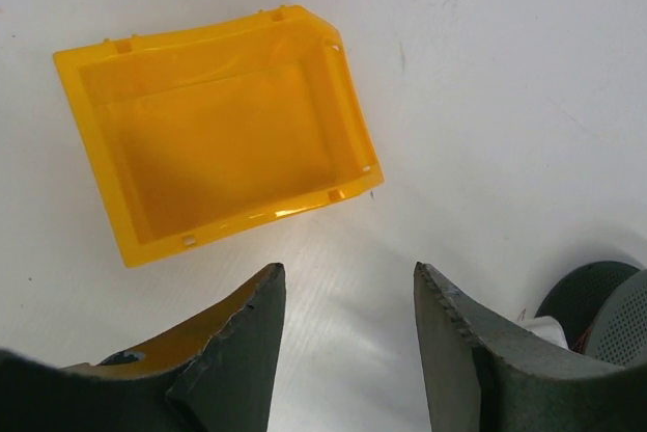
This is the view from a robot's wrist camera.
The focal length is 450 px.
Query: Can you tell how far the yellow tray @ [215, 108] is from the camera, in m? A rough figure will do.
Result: Looks like 0.33 m.
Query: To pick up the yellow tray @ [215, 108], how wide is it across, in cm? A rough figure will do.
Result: Maybe 12 cm.
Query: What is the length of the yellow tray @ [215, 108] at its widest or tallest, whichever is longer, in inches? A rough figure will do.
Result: It's about 7 in long.
